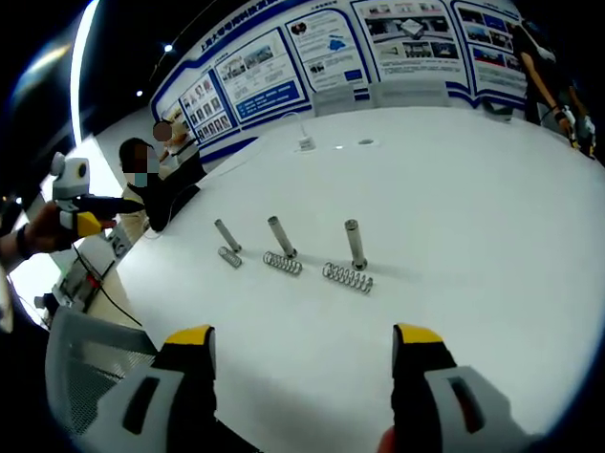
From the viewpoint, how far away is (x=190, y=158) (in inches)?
78.58

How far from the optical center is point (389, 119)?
2.055 ft

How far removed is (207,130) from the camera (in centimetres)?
293.0

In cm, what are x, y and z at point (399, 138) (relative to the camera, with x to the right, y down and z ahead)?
(25.4, -23.7, 45.3)

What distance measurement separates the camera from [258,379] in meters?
0.138

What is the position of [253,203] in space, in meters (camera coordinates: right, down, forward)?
(-0.101, -0.049, 0.405)

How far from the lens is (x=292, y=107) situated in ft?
7.095

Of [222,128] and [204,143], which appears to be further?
[204,143]

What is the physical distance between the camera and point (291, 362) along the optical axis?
0.145m

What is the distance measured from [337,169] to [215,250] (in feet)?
0.931

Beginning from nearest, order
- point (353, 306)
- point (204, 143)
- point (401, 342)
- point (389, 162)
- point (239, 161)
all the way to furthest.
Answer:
1. point (401, 342)
2. point (353, 306)
3. point (389, 162)
4. point (239, 161)
5. point (204, 143)

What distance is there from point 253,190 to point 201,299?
0.947 ft

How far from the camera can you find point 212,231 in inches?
14.78

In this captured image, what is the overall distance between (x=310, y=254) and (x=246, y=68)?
9.141ft

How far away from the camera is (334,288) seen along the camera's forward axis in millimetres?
194

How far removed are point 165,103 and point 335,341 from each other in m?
4.611

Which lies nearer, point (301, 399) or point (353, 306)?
point (301, 399)

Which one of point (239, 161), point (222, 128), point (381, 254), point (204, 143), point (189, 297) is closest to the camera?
point (381, 254)

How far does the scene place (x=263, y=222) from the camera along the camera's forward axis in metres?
0.334

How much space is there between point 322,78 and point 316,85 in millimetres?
111

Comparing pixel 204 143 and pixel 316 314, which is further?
pixel 204 143

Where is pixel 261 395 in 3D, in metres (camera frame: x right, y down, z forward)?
(-0.036, 0.144, 0.125)

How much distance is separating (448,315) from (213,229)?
1.322ft
